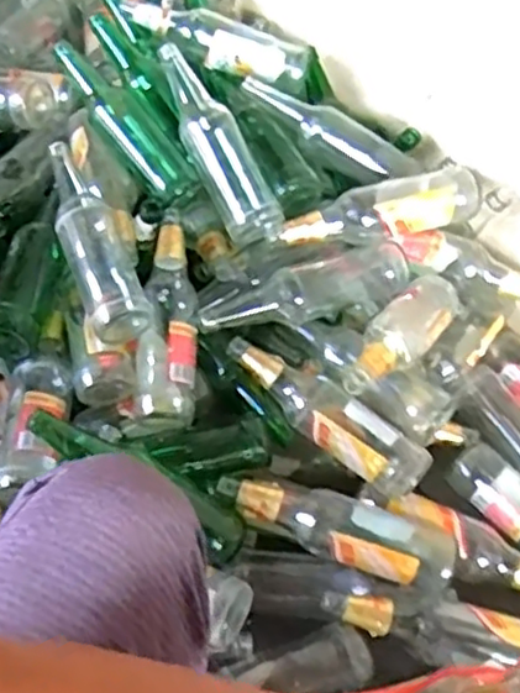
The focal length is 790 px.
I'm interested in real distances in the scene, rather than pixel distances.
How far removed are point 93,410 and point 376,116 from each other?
0.585m

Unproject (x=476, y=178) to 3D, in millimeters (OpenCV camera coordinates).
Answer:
(267, -209, 993)

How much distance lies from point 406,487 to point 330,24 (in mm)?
676

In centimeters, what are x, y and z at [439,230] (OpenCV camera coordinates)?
(22.6, -14.7, 101.0)

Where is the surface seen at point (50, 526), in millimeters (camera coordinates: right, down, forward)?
(-116, 99, 433)

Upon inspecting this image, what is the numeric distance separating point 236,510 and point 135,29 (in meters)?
0.658

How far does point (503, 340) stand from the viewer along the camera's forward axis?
43.80 inches

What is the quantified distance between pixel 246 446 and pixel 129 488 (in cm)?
47.7

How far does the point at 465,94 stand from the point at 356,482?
51.2cm

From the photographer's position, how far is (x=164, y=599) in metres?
0.435

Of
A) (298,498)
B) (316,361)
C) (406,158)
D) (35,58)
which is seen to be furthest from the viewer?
(35,58)

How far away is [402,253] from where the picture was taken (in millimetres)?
996

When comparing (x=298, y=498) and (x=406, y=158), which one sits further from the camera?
(x=406, y=158)

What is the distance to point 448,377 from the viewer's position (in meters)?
1.034

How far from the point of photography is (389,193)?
97.9 centimetres

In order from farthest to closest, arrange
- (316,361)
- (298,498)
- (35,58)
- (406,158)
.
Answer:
(35,58) > (406,158) > (316,361) > (298,498)

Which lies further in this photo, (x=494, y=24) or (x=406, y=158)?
(x=406, y=158)

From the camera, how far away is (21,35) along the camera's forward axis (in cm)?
118.5

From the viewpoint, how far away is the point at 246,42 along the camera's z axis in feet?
3.568

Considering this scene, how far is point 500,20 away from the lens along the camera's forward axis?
0.921 metres

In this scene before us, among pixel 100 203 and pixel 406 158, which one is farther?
pixel 406 158

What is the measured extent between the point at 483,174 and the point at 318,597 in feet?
1.821

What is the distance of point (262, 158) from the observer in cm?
110.9
